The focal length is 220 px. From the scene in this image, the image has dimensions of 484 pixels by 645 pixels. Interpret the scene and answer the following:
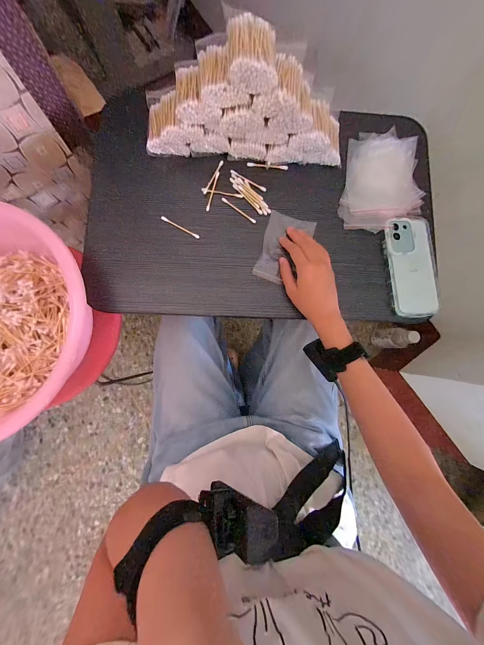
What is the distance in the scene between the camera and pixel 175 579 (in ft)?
0.455

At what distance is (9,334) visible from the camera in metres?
0.351

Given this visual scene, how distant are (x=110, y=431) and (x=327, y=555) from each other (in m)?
0.776

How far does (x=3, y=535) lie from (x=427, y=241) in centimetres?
138.3

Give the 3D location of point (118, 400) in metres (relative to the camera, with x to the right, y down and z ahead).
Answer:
(-0.440, 0.278, 0.797)

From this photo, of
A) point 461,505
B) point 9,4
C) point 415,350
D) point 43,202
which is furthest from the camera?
point 415,350

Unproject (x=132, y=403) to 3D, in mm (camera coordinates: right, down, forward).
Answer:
(-390, 289, 792)

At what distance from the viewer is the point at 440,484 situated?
243 millimetres

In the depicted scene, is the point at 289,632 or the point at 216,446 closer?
the point at 289,632

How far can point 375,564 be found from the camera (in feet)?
0.744

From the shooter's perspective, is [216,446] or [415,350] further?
[415,350]

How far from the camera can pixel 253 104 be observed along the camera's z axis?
31.0 cm

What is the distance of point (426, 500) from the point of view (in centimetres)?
23.9

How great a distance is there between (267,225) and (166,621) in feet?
1.379

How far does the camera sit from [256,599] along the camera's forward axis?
0.188 meters

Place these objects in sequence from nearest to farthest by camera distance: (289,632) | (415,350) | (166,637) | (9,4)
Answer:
(166,637)
(289,632)
(9,4)
(415,350)

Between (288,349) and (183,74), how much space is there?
1.568ft

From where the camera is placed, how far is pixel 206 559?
0.152 meters

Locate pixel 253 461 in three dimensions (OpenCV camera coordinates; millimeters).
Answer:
(17, 214, 343)

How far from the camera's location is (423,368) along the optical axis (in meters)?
0.632

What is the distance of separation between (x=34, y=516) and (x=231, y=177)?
1162 mm

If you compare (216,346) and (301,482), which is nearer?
(301,482)

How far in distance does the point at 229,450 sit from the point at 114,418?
615 mm
